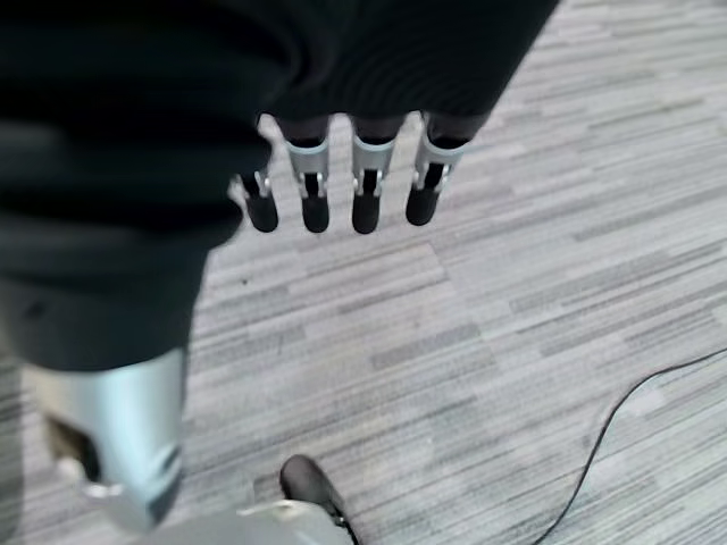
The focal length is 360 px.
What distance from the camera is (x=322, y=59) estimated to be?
0.221 feet

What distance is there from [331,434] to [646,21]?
5.029ft

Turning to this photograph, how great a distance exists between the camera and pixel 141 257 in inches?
3.60

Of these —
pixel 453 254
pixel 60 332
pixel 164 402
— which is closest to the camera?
pixel 60 332

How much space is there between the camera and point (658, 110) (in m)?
0.923

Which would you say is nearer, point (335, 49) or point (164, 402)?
point (335, 49)

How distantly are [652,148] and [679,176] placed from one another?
3.68 inches

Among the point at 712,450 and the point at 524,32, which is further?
the point at 712,450

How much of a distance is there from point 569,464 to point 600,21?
4.200ft

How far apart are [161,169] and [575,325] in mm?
763

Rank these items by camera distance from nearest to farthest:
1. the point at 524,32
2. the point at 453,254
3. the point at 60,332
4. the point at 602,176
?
the point at 524,32, the point at 60,332, the point at 453,254, the point at 602,176

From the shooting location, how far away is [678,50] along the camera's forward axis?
3.419 ft

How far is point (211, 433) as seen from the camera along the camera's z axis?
57.0 centimetres

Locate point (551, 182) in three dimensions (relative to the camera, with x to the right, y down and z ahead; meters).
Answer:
(0.460, -0.242, 0.808)

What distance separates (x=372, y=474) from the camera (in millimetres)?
558

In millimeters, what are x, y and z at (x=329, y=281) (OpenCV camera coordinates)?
(-31, -17, 685)

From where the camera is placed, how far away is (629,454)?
1.910ft

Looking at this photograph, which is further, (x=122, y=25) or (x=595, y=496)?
(x=595, y=496)

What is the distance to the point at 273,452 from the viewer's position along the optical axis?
0.564m

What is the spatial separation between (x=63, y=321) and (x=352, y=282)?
594mm

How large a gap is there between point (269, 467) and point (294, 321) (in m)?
0.236

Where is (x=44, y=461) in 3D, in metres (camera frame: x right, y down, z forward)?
(-0.464, 0.265, 0.550)

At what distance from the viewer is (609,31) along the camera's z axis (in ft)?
3.489
